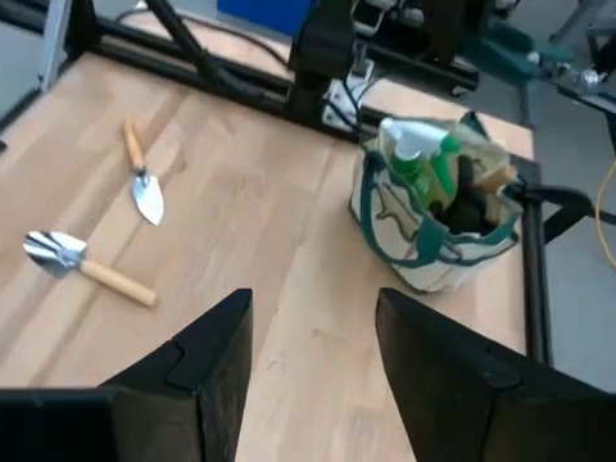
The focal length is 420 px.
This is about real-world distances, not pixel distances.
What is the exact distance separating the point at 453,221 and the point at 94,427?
0.436 m

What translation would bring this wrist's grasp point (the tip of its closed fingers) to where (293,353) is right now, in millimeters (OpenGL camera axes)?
(-18, -114, -341)

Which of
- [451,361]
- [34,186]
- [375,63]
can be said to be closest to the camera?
[451,361]

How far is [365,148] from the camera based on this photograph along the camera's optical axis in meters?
0.480

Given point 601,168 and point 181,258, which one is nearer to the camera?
point 181,258

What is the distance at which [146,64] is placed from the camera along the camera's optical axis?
63.3 centimetres

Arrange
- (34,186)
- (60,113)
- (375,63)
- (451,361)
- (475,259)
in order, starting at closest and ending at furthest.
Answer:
(451,361), (475,259), (34,186), (60,113), (375,63)

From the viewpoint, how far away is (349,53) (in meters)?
0.541

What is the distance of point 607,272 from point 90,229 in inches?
81.12

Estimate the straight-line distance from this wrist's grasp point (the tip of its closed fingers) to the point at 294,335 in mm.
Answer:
366

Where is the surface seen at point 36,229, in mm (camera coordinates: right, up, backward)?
(-317, 2, -456)

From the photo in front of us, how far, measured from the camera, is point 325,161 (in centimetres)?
62.2

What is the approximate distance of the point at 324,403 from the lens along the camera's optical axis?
430 millimetres

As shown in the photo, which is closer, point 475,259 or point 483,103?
point 475,259

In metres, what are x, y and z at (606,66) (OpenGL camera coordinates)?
(1.762, 0.980, -2.622)

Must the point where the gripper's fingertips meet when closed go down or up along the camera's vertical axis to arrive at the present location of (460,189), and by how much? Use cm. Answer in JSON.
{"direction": "up", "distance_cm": 6.3}

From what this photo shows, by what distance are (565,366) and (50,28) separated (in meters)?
1.788

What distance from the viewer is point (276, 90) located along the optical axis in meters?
0.664

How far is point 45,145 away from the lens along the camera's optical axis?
0.521 metres

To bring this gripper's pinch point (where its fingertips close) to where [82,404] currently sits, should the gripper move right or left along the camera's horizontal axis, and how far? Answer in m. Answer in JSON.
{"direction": "left", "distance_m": 0.020}

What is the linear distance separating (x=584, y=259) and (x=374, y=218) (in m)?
1.772

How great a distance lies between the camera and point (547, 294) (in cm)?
55.8

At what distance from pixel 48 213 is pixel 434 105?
24.73 inches

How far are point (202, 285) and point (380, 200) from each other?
0.222m

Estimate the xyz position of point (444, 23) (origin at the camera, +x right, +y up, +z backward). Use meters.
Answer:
(0.092, 0.141, -0.291)

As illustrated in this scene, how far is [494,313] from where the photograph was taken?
54.1 centimetres

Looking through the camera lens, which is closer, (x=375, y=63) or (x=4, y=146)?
(x=4, y=146)
